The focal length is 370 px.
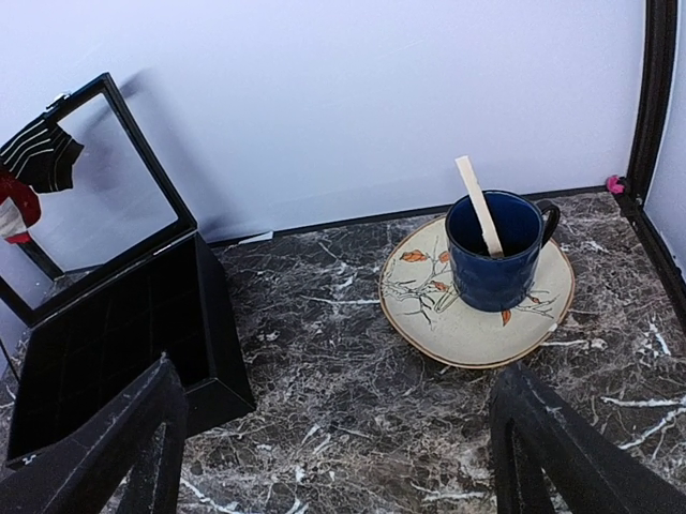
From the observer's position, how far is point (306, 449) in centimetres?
30.3

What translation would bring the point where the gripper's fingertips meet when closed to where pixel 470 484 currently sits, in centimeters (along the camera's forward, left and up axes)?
(14.5, -10.8, -13.0)

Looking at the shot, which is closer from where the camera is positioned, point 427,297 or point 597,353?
point 597,353

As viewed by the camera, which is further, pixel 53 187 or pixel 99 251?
pixel 99 251

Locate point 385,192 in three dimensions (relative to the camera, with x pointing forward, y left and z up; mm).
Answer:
(483, -69, 85)

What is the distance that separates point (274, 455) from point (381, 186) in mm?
348

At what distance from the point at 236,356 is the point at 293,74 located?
32.3cm

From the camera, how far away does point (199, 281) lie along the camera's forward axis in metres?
0.398

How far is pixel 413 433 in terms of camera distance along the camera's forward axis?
0.286 m

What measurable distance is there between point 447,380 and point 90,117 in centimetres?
50.9

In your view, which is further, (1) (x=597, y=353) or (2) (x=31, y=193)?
(2) (x=31, y=193)

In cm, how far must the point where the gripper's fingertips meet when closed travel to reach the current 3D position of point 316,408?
25.6

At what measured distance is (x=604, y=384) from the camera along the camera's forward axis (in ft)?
0.818

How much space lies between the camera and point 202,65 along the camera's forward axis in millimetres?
380

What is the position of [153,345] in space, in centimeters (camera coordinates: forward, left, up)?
(38.0, 20.8, -10.3)

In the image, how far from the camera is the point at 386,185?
0.476 m

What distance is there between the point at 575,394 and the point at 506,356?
7.5cm

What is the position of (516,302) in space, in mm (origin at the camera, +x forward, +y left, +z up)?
(314, -172, -44)

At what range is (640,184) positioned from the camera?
386 mm

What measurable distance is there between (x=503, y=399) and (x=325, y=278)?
366 mm

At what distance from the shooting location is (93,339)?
42.2cm

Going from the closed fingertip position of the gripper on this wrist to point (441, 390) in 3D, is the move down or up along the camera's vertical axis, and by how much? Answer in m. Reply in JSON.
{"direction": "down", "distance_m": 0.069}

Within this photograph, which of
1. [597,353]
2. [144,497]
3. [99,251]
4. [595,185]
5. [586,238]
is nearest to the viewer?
[144,497]

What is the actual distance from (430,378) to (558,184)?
333 millimetres

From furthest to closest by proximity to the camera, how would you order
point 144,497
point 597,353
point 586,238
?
point 586,238, point 597,353, point 144,497

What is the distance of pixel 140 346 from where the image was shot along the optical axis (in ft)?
1.264

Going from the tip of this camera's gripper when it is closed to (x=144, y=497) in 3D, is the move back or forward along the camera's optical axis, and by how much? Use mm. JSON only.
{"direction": "back", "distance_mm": 23}
